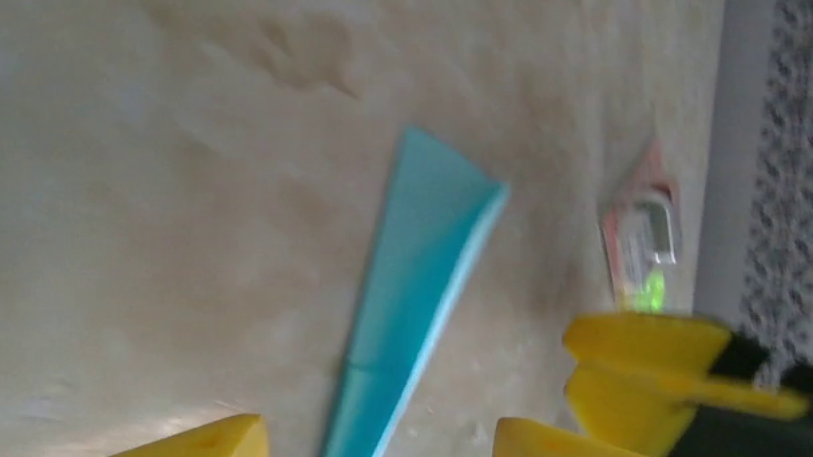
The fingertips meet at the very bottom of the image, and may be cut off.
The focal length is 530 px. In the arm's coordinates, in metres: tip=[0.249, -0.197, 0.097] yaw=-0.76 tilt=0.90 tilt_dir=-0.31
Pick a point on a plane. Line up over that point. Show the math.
Plane: pixel (409, 299)
Spot straight below the gripper: (157, 347)
Offset right in the picture ≈ 0.112 m
Offset up in the picture ≈ -0.002 m
Picture right, in the arm's axes = (cos(yaw), sin(yaw)) = (cos(-0.76), sin(-0.76)) = (0.725, -0.689)
Picture up, in the arm's axes = (-sin(yaw), cos(yaw)) = (0.689, 0.725)
Move = offset right × picture right + offset up × picture up = 0.112 × (0.725, -0.689) + (-0.002) × (0.689, 0.725) = (0.080, -0.079) m
Goal = tip + move = (0.249, -0.197) + (0.080, -0.079) = (0.329, -0.276) m
Distance to move = √(0.080² + (-0.079)²) = 0.112 m
Lined up already (within 0.02 m)? 0.112 ≥ 0.02, so no
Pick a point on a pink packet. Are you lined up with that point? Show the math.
Pink packet: pixel (641, 239)
Spot straight below the gripper: (157, 347)
Offset right in the picture ≈ 0.367 m
Offset up in the picture ≈ 0.009 m
Picture right, in the arm's axes = (cos(yaw), sin(yaw)) = (cos(-0.76), sin(-0.76)) = (0.725, -0.689)
Picture up, in the arm's axes = (-sin(yaw), cos(yaw)) = (0.689, 0.725)
Move = offset right × picture right + offset up × picture up = 0.367 × (0.725, -0.689) + 0.009 × (0.689, 0.725) = (0.272, -0.246) m
Goal = tip + move = (0.249, -0.197) + (0.272, -0.246) = (0.521, -0.443) m
Distance to move = √(0.272² + (-0.246)²) = 0.367 m
Lined up (within 0.02 m)? 0.367 ≥ 0.02, so no
